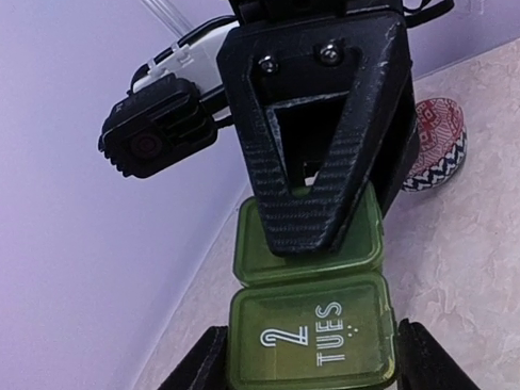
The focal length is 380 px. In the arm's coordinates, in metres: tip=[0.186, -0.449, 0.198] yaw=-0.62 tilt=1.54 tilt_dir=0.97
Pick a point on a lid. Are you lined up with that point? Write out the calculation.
Lid: pixel (320, 336)
Where the gripper would land if lowered vertically: (314, 341)
Error right in the image ≈ 0.008 m
Error up in the image ≈ -0.006 m
Image right, in the arm's axes = (cos(yaw), sin(yaw)) = (cos(-0.62), sin(-0.62)) = (0.814, -0.581)
Image up, in the arm's axes = (-sin(yaw), cos(yaw)) = (0.581, 0.814)
Move = error right * image right + error up * image up = 0.008 * (0.814, -0.581) + (-0.006) * (0.581, 0.814) = (0.003, -0.010) m
Goal = tip + move = (0.186, -0.449) + (0.003, -0.010) = (0.189, -0.459) m
Distance to move = sqrt(0.003^2 + (-0.010)^2) = 0.010 m
Lined up (within 0.02 m)? 0.010 < 0.02, so yes
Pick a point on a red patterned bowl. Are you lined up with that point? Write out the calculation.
Red patterned bowl: pixel (442, 133)
Where the gripper would land if lowered vertically: (314, 341)
Error right in the image ≈ 0.064 m
Error up in the image ≈ 0.313 m
Image right, in the arm's axes = (cos(yaw), sin(yaw)) = (cos(-0.62), sin(-0.62)) = (0.814, -0.581)
Image up, in the arm's axes = (-sin(yaw), cos(yaw)) = (0.581, 0.814)
Move = error right * image right + error up * image up = 0.064 * (0.814, -0.581) + 0.313 * (0.581, 0.814) = (0.234, 0.218) m
Goal = tip + move = (0.186, -0.449) + (0.234, 0.218) = (0.420, -0.231) m
Distance to move = sqrt(0.234^2 + 0.218^2) = 0.320 m
Lined up (within 0.02 m)? 0.320 >= 0.02, so no
